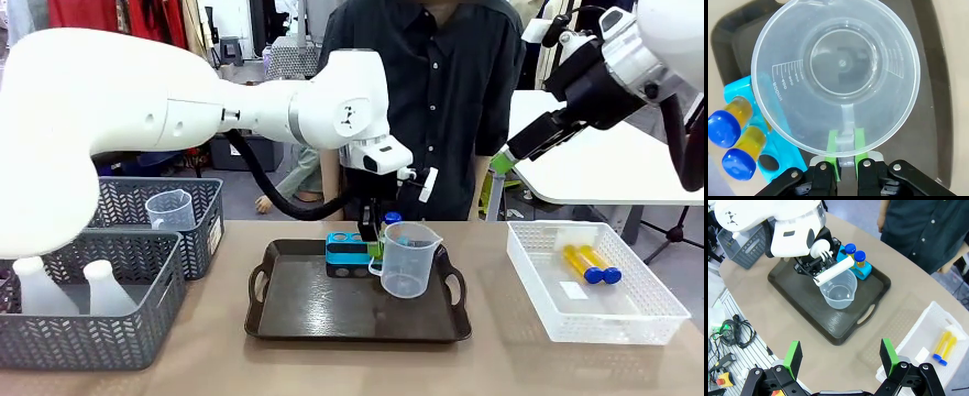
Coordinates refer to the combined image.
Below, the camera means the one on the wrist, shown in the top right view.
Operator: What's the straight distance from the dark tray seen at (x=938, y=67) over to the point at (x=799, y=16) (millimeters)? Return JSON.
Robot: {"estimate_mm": 192}
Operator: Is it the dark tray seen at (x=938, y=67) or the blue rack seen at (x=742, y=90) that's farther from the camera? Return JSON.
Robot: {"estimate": "dark tray"}
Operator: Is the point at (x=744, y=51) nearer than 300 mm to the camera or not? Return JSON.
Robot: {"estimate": true}
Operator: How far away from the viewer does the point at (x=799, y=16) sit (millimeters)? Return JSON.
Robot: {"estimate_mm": 110}
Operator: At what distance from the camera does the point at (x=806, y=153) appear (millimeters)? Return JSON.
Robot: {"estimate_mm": 274}
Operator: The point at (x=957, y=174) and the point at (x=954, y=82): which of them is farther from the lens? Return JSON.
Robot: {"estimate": "point at (x=957, y=174)"}
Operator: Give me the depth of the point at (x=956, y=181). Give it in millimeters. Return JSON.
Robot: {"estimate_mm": 307}
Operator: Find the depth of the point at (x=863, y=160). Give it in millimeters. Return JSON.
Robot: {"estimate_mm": 108}
